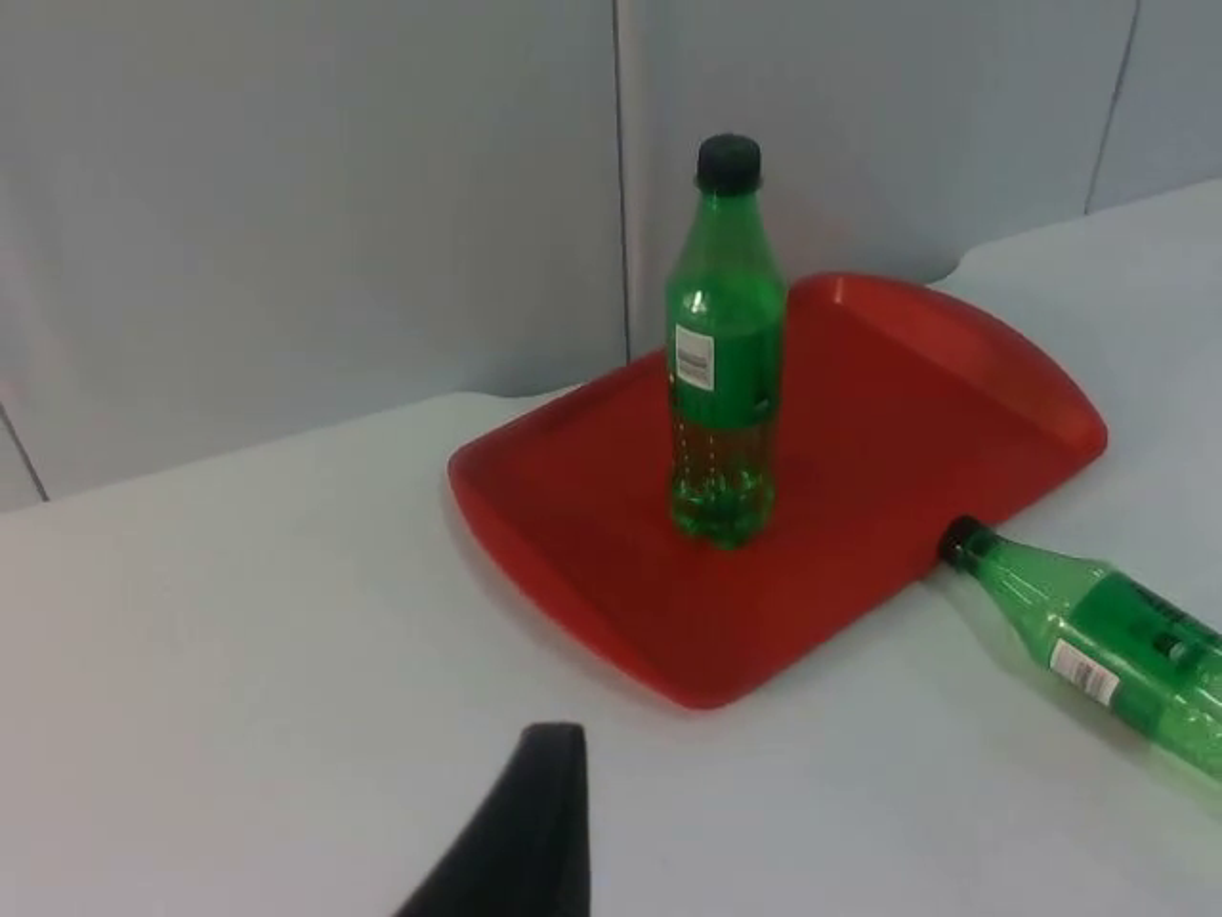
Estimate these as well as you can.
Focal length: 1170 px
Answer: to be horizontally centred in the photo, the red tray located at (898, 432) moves left.
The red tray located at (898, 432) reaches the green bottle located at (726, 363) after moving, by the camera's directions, 12.7 centimeters to the left, 2.8 centimeters up and 17.1 centimeters back.
